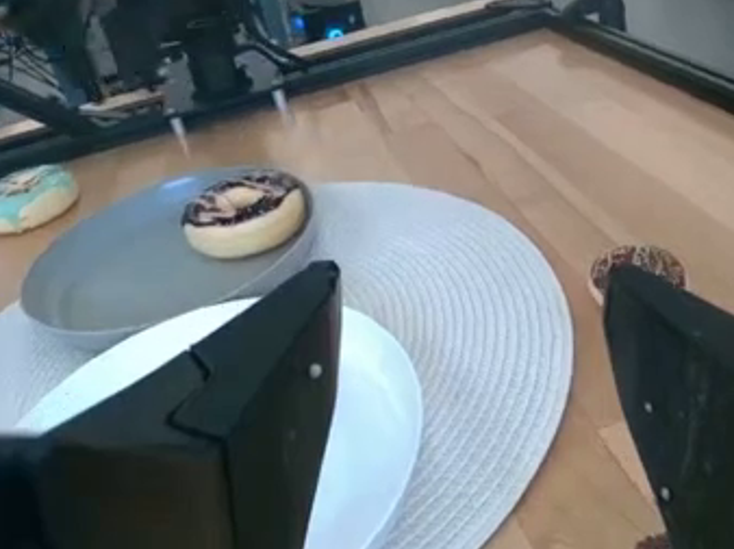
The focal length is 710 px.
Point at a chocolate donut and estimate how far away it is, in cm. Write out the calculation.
Location: (246, 215)
Opposite edges: (185, 235), (303, 196)
Span in pixels = √((303 − 185)² + (235 − 196)²) = 124 px
True span ≈ 7.9 cm
Depth = focal length × true span ÷ span in pixels = 710 × 7.9 ÷ 124 = 45.2 cm
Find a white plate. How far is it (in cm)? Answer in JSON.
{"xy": [376, 428], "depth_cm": 30.4}
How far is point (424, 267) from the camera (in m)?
0.42
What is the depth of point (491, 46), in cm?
77.2
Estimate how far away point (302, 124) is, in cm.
67.1
